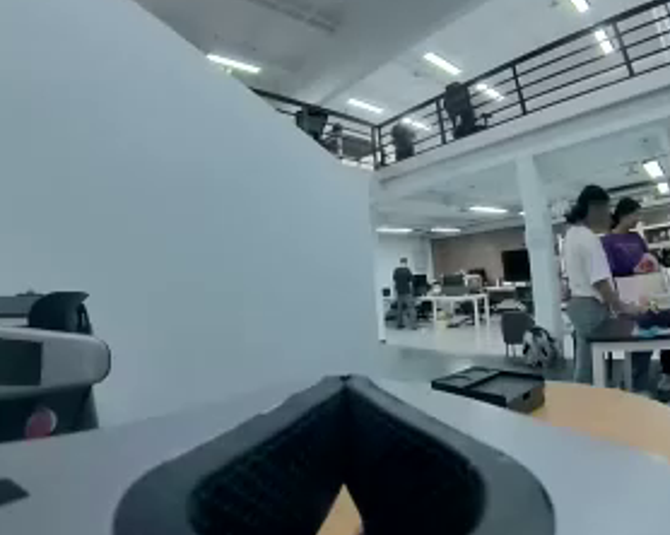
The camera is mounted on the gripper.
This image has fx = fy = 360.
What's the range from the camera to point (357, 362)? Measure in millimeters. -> Roughly 2954 millimeters from the viewpoint.
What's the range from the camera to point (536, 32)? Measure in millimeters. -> Roughly 4741 millimeters from the viewpoint.
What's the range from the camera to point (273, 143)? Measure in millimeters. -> Roughly 2573 millimeters from the viewpoint.
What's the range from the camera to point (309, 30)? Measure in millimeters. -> Roughly 5093 millimeters from the viewpoint.
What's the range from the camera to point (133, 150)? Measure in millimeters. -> Roughly 1749 millimeters from the viewpoint.
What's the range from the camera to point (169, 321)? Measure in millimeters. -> Roughly 1830 millimeters from the viewpoint.
